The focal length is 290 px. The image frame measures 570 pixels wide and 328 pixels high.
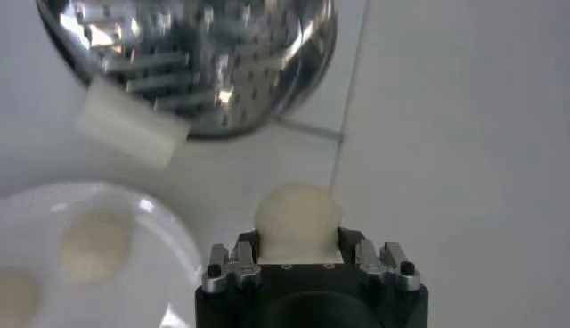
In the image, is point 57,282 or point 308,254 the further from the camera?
point 57,282

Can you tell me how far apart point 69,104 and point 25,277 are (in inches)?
8.83

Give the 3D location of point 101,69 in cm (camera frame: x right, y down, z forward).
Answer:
(-18.4, -9.9, 28.8)

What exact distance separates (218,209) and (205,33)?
0.264 m

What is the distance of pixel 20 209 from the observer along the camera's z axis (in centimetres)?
34.5

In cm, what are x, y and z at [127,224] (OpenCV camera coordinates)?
(-22.3, 7.6, 40.8)

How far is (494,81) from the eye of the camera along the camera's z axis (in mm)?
885

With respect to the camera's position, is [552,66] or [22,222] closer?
[22,222]

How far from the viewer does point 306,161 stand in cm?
57.0

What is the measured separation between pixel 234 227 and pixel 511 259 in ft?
2.774

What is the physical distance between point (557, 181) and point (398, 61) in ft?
2.494

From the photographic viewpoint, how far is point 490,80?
2.876 ft

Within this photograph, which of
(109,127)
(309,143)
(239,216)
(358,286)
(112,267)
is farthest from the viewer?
(309,143)

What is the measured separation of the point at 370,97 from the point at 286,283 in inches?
22.79

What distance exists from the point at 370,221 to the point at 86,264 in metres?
0.510

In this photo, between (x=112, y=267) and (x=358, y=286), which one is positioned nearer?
(x=358, y=286)

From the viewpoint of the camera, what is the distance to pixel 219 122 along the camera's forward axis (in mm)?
343

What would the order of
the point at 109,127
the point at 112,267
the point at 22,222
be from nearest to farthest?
the point at 109,127 → the point at 22,222 → the point at 112,267

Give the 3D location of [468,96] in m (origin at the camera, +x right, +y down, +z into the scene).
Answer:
(0.508, -0.204, 0.818)

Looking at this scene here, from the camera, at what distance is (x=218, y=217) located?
1.575 feet

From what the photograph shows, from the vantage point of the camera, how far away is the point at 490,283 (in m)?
0.801

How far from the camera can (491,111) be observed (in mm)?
869

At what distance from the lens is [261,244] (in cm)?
21.6
